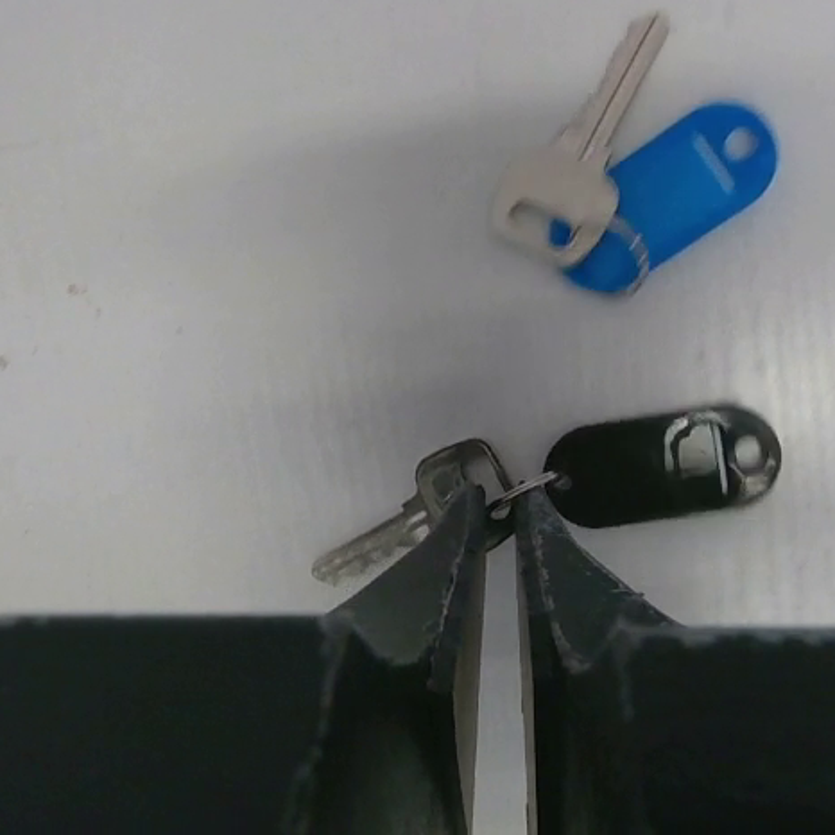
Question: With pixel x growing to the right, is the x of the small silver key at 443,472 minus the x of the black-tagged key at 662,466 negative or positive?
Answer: Negative

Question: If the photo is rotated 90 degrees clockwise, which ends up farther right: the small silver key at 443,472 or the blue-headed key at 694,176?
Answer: The blue-headed key

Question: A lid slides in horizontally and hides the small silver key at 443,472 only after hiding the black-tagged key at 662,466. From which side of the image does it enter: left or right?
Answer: Right

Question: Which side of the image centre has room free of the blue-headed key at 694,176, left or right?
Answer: Left

